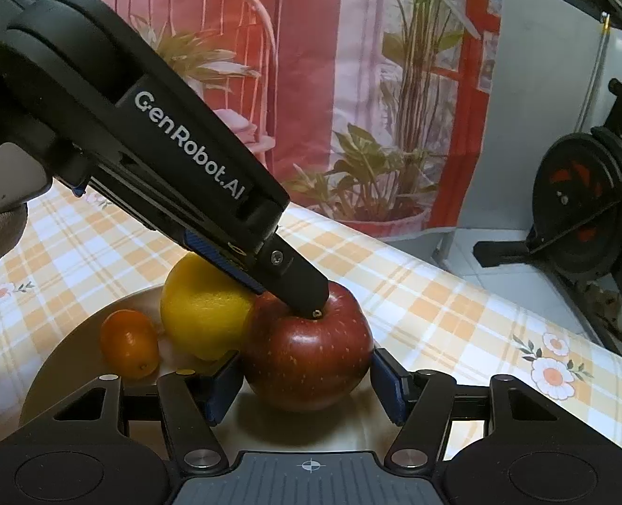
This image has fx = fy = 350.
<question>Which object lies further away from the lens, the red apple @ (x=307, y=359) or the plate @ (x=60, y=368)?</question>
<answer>plate</answer>
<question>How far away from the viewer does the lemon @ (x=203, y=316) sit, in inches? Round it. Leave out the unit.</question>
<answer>6</answer>
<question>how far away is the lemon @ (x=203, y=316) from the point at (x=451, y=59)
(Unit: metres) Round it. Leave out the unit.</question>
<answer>0.72</answer>
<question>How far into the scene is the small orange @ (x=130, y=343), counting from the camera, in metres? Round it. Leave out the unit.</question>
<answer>0.16</answer>
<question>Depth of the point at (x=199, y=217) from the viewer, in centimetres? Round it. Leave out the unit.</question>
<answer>8</answer>
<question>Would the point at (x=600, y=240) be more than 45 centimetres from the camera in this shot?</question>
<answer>yes</answer>
